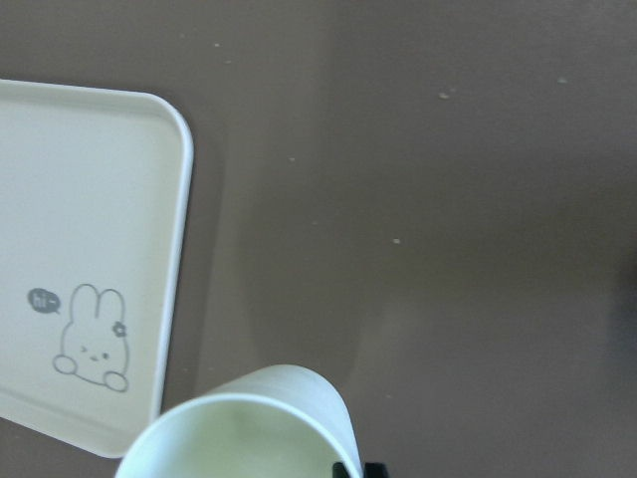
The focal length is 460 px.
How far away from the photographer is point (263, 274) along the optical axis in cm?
26.2

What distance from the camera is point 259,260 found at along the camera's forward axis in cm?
26.3

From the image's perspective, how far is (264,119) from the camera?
0.261 metres

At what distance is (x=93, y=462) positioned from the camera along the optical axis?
299mm

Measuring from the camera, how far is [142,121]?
0.929ft

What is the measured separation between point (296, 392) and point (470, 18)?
19.8 cm

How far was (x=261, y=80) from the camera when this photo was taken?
0.262 metres

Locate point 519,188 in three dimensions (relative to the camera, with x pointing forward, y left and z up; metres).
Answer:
(0.222, -0.096, 0.024)

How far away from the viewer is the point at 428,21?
23.4cm

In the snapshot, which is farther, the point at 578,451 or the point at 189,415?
the point at 578,451

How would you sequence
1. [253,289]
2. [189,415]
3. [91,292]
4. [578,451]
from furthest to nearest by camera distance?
[91,292]
[253,289]
[578,451]
[189,415]

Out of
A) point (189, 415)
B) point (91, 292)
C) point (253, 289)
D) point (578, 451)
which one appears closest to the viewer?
point (189, 415)

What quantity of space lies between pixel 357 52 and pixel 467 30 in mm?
56

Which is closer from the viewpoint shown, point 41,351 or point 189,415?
point 189,415

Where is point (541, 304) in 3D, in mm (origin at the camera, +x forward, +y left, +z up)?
(219, -106, -32)

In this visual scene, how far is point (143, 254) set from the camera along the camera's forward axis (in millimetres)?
283

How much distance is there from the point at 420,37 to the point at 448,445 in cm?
20.8

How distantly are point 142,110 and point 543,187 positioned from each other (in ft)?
0.755

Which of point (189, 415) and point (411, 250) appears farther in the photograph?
point (411, 250)

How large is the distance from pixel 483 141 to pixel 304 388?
0.146 m

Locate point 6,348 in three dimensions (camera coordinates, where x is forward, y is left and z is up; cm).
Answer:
(31.8, 21.8, -7.7)

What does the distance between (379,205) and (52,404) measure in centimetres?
25.5

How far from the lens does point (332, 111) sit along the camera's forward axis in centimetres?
24.9
